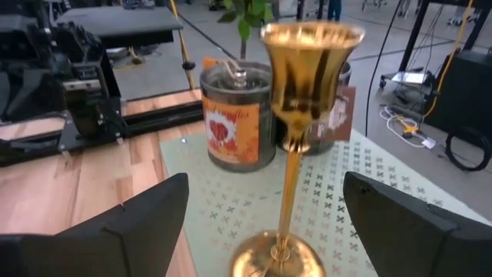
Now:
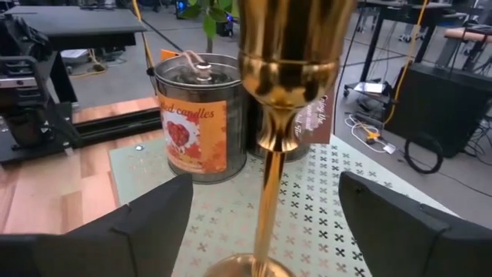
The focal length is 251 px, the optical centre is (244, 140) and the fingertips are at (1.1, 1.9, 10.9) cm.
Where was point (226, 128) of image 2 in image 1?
[258, 126]
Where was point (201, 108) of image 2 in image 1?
[238, 109]
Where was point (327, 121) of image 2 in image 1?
[348, 120]
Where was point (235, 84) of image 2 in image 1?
[267, 91]
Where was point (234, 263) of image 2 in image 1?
[261, 237]
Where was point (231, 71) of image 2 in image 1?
[264, 77]
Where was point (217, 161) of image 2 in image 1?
[250, 154]
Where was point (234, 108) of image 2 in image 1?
[266, 110]
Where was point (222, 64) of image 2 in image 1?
[256, 69]
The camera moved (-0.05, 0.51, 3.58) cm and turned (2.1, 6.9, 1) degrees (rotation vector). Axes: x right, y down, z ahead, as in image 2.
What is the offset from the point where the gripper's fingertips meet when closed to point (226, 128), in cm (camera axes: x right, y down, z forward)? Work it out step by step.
Match in image 1: (258, 126)
Lens distortion: small
With the camera's turn undone = (258, 126) rotated by (-2.1, -6.9, -1) degrees = (228, 135)
Shift in y = 135 - 128 = 7 px, too small to triangulate
Depth ≈ 19.4 cm
Right of the camera = (x - centre x) · depth / focal length = (226 - 244) · 19.4 / 251 = -1.4 cm
Down from the camera = (y - centre y) · depth / focal length = (128 - 140) · 19.4 / 251 = -0.9 cm
Offset = (right, down, depth) - fingertips = (-1.4, -0.9, 19.4) - (1.1, 1.9, 10.9) = (-2.5, -2.8, 8.5) cm
Would closing now pinch that exact spot? no
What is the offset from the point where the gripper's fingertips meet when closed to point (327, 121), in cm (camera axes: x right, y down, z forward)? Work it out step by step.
Match in image 1: (348, 120)
Lens distortion: small
With the camera's turn undone = (348, 120) rotated by (-2.1, -6.9, -1) degrees = (314, 128)
Shift in x = 314 - 327 = -13 px
Pixels from centre = 314 - 244 = 70 px
Depth = (focal length · move right - pixels from centre · move ahead) / shift = (251 · (-0.05) - 70 · 3.58) / (-13) = (-12.55 - 250.6) / (-13) = -263.15 / (-13) = 20.2 cm
Right of the camera = (x - centre x) · depth / focal length = (327 - 244) · 20.2 / 251 = 6.7 cm
Down from the camera = (y - centre y) · depth / focal length = (121 - 140) · 20.2 / 251 = -1.5 cm
Offset = (right, down, depth) - fingertips = (6.7, -1.5, 20.2) - (1.1, 1.9, 10.9) = (5.6, -3.4, 9.3) cm
Would closing now pinch that exact spot? no
